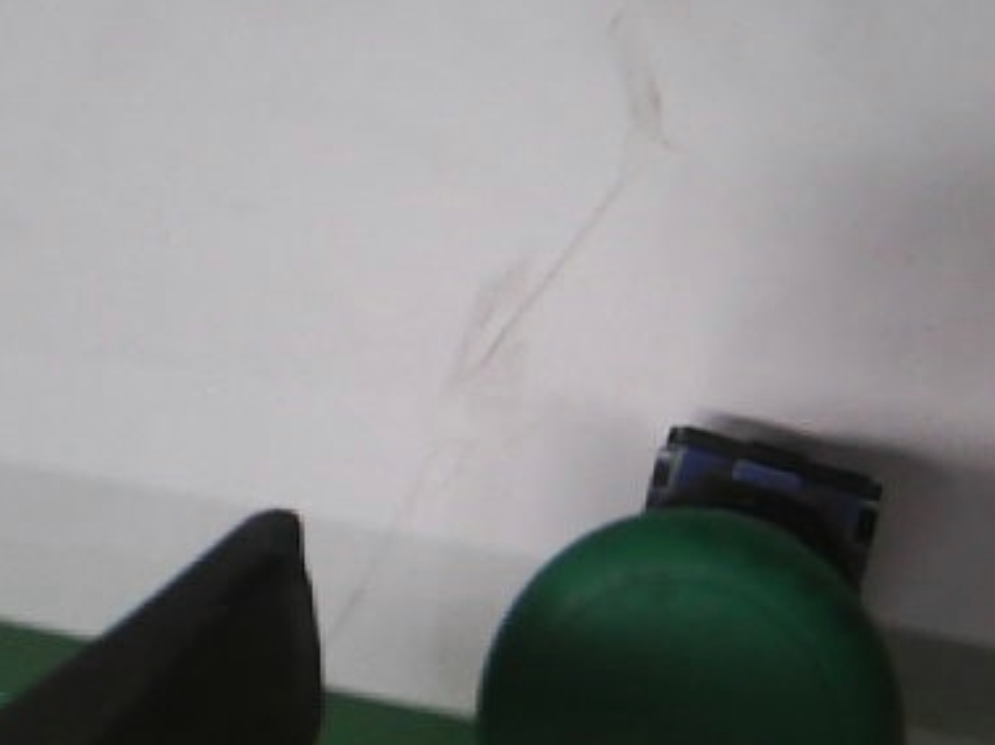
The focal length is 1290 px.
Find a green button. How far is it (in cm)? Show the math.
Pixel: (694, 704)
Endpoints: (481, 705), (896, 705)
Apparent size = 896 - 481 = 415 px
Physical size ≈ 3.8 cm
Depth = focal length · physical size / apparent size = 1290 · 3.8 / 415 = 11.8 cm
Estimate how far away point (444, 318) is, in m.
0.200
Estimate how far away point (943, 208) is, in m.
0.193
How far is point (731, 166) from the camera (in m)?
0.197
